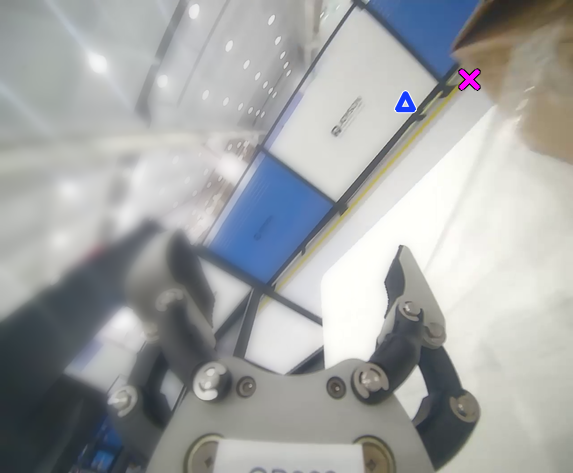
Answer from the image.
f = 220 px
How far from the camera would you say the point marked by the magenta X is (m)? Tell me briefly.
It's about 1.65m away.
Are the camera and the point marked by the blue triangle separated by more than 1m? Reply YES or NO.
YES.
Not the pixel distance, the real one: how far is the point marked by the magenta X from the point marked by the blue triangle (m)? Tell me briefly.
Roughly 0.52m.
